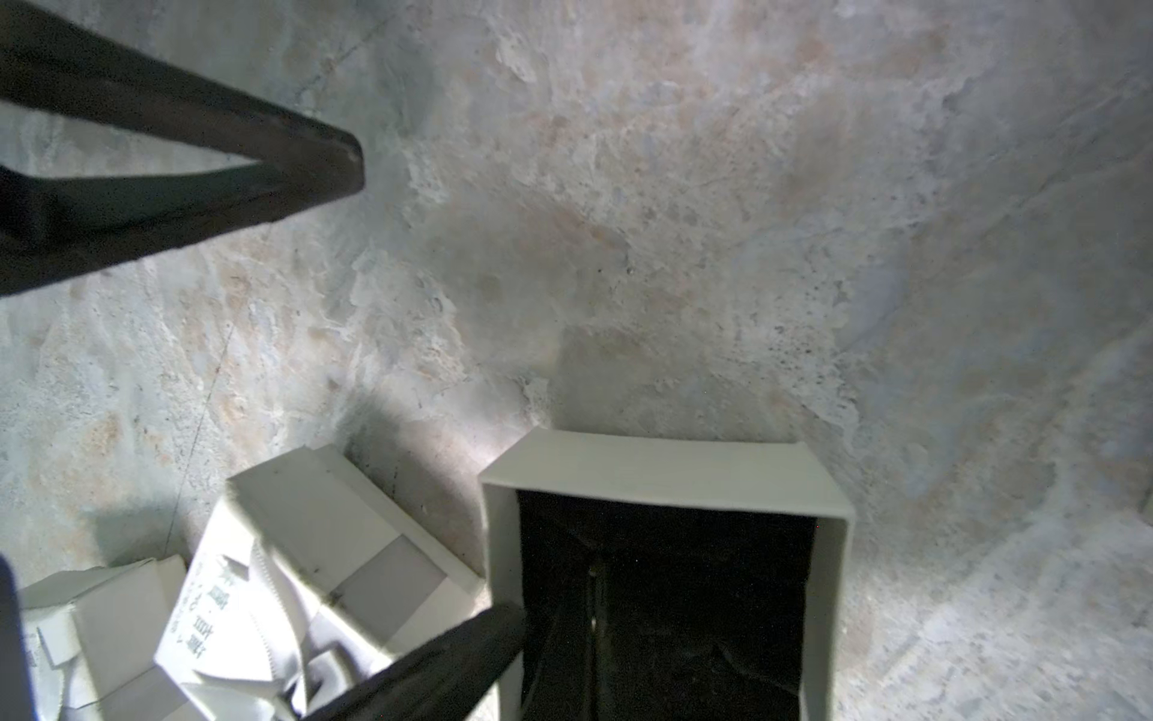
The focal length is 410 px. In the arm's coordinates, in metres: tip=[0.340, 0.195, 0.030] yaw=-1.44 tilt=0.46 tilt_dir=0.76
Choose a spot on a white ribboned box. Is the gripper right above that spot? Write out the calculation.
White ribboned box: pixel (318, 572)
Going straight down, the gripper lands at: (614, 529)
Offset right in the picture ~ -0.071 m
Offset up in the picture ~ -0.004 m
Picture right, in the arm's axes = (cos(yaw), sin(yaw)) = (cos(-1.44), sin(-1.44)) = (0.130, -0.991)
Picture up, in the arm's axes = (-sin(yaw), cos(yaw)) = (0.991, 0.130)
Move = offset right * picture right + offset up * picture up = -0.071 * (0.130, -0.991) + (-0.004) * (0.991, 0.130) = (-0.013, 0.070) m
Target = tip + move = (0.340, 0.195) + (-0.013, 0.070) = (0.327, 0.265) m
Length of the move = sqrt((-0.013)**2 + 0.070**2) = 0.071 m
Lined up (within 0.02 m)? 0.071 >= 0.02, so no
